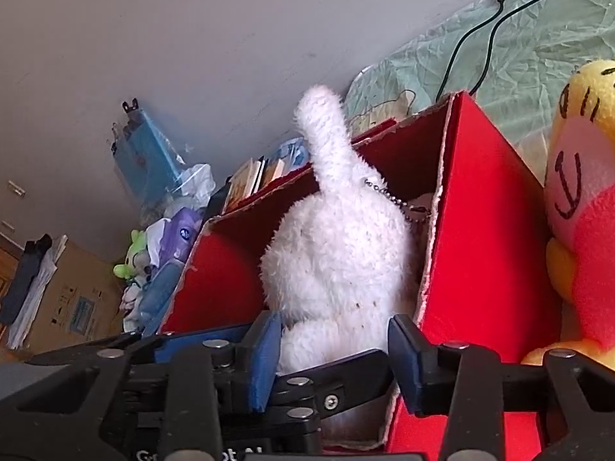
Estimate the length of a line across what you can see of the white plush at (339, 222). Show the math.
Physical size ≈ 5.6 cm
Endpoints: (275, 234), (401, 211)
Apparent size = √((401 - 275)² + (234 - 211)²) = 128 px
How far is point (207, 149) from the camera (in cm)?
105.1
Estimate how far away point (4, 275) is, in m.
2.156
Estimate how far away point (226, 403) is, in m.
0.092
